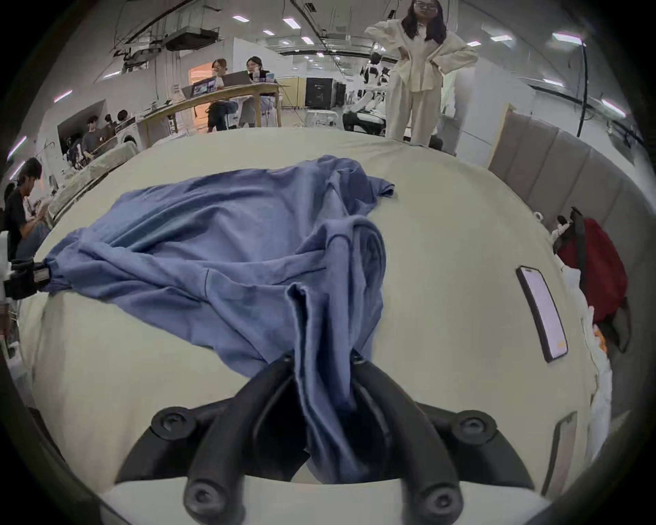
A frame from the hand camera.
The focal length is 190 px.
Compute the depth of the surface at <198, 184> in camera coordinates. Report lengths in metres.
0.274 m
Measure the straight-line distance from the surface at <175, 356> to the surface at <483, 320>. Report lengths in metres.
0.297 m
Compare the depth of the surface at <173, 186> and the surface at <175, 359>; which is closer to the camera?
the surface at <175, 359>
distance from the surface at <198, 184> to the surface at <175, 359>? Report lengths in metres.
0.286 m
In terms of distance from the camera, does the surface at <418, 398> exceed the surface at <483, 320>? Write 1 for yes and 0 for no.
0
